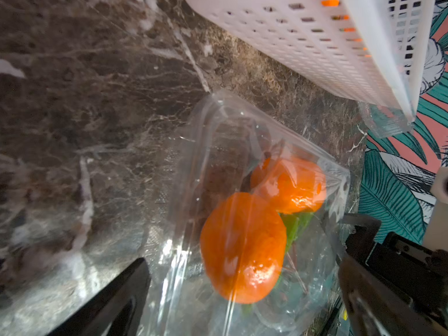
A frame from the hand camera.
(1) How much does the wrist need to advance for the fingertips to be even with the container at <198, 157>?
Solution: Depth-wise, along the approach, the container at <198, 157> lies in front of the fingers by 0.066 m.
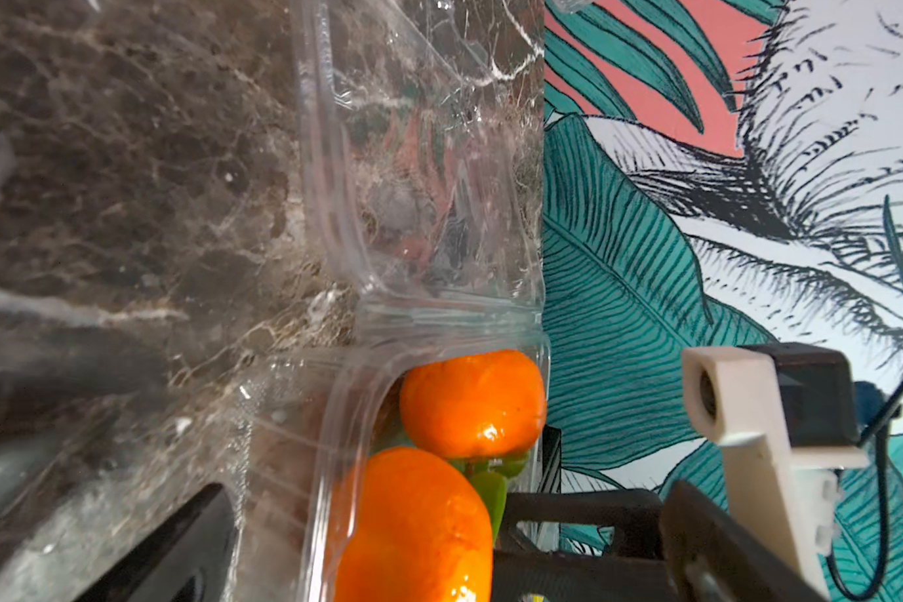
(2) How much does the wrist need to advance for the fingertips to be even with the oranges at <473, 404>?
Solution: Depth-wise, along the approach, the oranges at <473, 404> lies in front of the fingers by 0.074 m.
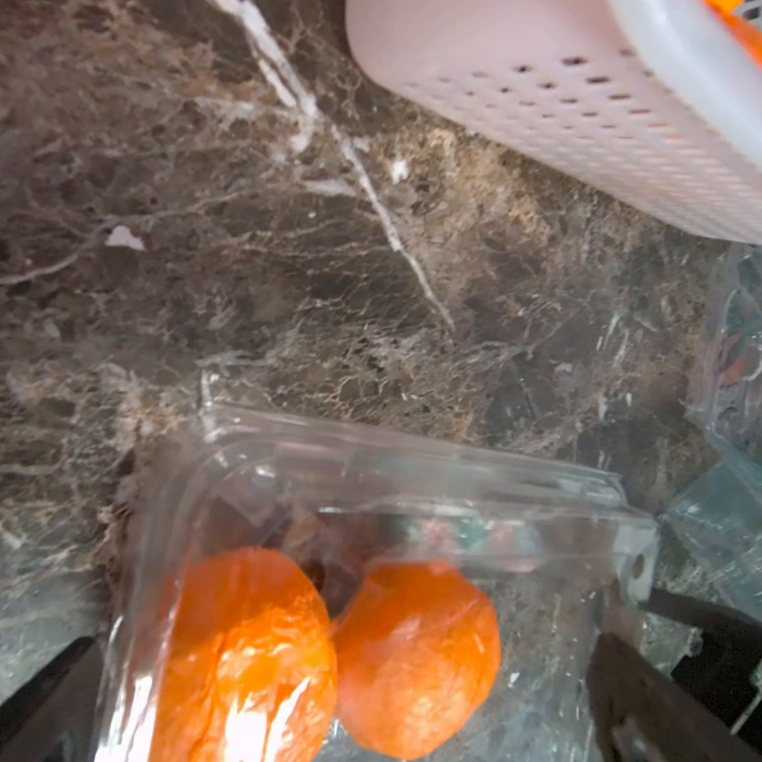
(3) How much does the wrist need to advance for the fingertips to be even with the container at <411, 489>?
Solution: Depth-wise, along the approach, the container at <411, 489> lies in front of the fingers by 0.099 m.
